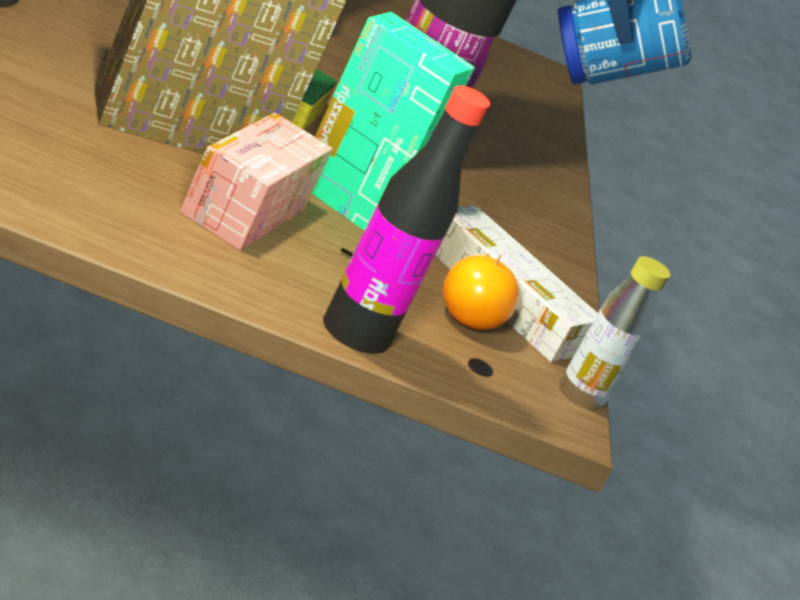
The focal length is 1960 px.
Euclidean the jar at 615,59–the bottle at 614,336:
43 cm
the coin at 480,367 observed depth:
165 cm
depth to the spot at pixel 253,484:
253 cm
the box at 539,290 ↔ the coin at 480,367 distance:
11 cm
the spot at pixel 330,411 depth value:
275 cm
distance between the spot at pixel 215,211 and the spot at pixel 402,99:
20 cm
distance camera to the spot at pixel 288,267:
166 cm
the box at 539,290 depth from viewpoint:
173 cm
